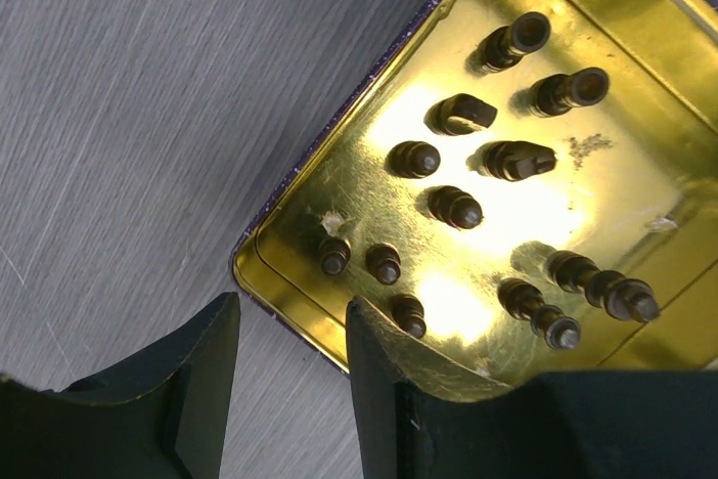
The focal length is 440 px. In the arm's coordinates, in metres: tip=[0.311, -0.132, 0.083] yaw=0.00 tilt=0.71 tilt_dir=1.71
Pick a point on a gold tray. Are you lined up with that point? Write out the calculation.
Gold tray: pixel (633, 204)
Where the gripper would land if lowered straight down: (308, 264)
Gap right in the picture ≈ 0.144 m
Gap up in the picture ≈ 0.030 m
Picture right, in the arm's axes = (cos(yaw), sin(yaw)) = (cos(0.00), sin(0.00)) = (1.000, 0.000)
Picture up, in the arm's axes = (-sin(yaw), cos(yaw)) = (0.000, 1.000)
Move = gap right × picture right + gap up × picture up = 0.144 × (1.000, 0.000) + 0.030 × (0.000, 1.000) = (0.144, 0.030) m
Target = tip + move = (0.311, -0.132) + (0.144, 0.030) = (0.455, -0.102) m
Distance to move = √(0.144² + 0.030²) = 0.147 m
Lined up (within 0.02 m)? 0.147 ≥ 0.02, so no
